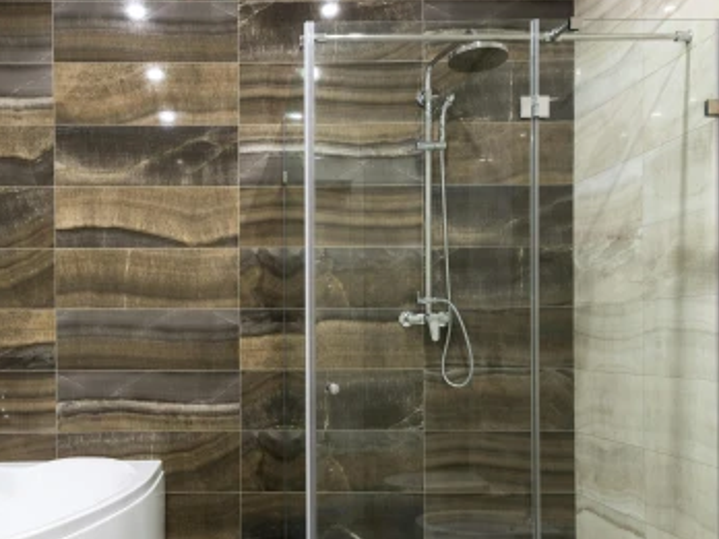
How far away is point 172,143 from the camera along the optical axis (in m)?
3.33

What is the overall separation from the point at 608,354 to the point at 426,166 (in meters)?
0.75

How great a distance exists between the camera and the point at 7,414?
318 cm

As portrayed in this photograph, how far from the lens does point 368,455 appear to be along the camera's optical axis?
8.11 feet

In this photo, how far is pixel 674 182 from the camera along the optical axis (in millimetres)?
2591

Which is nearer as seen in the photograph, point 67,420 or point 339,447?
point 339,447

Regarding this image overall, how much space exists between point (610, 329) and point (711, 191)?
0.46m

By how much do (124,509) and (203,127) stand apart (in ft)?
5.05

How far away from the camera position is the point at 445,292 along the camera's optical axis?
248 cm

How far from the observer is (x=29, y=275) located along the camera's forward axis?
10.6ft

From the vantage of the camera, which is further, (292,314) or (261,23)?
(261,23)

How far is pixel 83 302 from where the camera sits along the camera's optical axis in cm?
325

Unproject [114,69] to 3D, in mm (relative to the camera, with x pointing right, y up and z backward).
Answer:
(-960, 778, -3329)

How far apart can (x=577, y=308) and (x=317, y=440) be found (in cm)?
83

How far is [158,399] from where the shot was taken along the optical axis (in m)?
3.26

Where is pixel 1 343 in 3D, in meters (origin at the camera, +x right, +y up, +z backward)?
(-1.40, -0.29, -3.19)

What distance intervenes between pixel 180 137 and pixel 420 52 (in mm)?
1195

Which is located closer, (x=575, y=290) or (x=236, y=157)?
(x=575, y=290)

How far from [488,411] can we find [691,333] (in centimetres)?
60

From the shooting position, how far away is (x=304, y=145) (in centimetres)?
255

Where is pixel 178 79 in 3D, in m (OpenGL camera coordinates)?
(-0.71, 0.74, -3.35)
